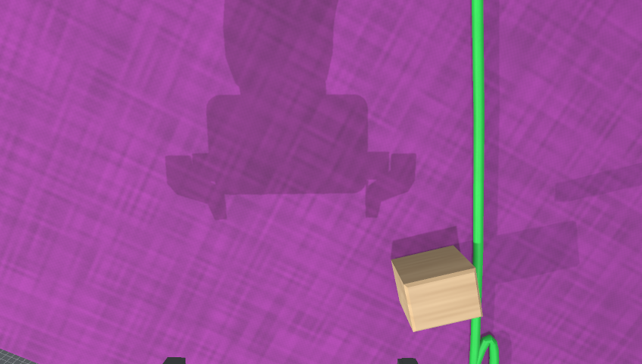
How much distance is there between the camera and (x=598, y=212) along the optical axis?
229 millimetres

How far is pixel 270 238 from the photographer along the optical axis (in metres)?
0.225

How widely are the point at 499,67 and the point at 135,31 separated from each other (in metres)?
0.198

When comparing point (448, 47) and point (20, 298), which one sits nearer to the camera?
point (448, 47)

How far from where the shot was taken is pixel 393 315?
0.239 metres

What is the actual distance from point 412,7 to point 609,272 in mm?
206

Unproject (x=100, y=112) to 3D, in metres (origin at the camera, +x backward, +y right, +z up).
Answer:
(-0.206, -0.122, 0.038)

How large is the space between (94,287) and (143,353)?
0.172 ft

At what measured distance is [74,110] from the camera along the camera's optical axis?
0.206 m

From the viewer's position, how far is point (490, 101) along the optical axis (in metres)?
0.212

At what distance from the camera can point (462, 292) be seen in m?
0.199

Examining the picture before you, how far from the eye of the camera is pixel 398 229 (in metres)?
0.227

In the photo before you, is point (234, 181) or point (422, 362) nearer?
point (234, 181)

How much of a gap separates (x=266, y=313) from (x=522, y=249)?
0.165 m

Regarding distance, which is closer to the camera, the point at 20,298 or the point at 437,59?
the point at 437,59

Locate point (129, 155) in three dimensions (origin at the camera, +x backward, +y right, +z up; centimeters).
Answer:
(-21.2, -10.8, 1.5)

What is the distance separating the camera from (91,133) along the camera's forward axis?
0.209m
